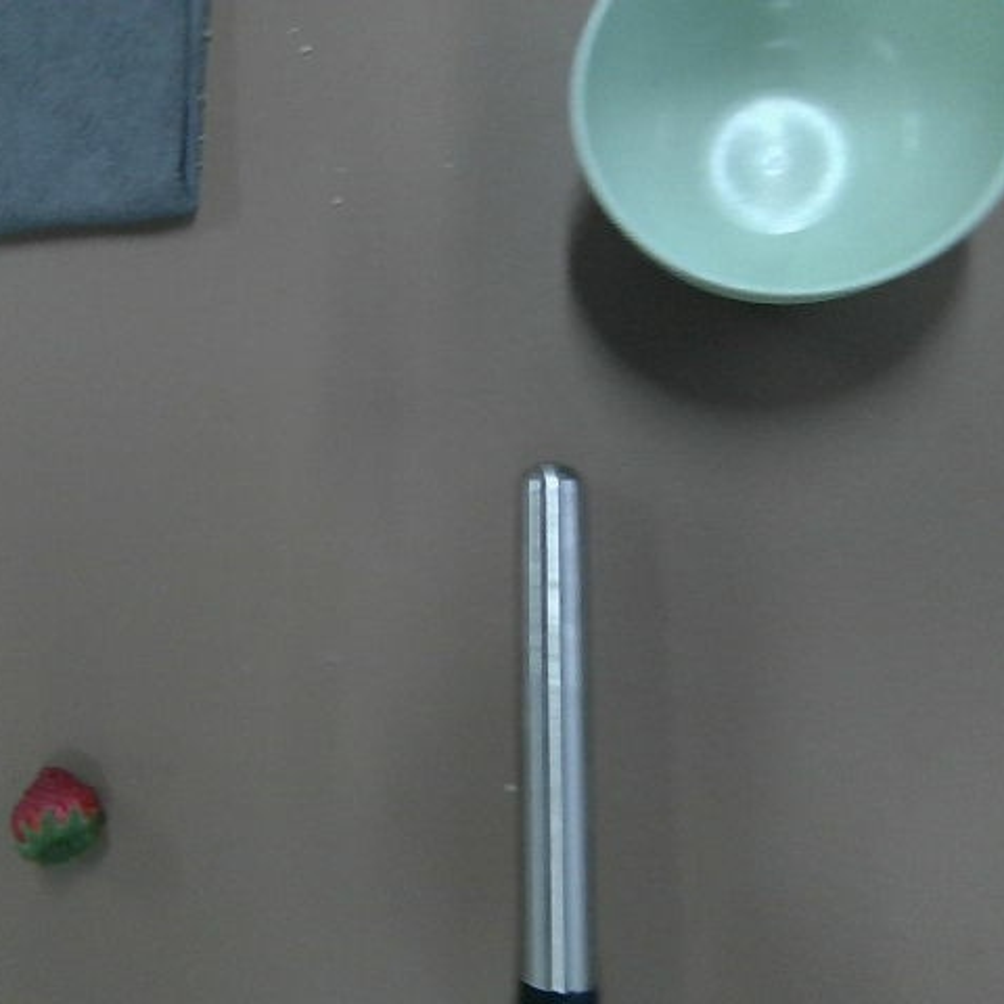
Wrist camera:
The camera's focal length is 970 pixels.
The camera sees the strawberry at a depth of 14 inches.
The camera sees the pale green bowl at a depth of 13 inches.
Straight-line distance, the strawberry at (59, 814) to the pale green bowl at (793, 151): 14 inches.
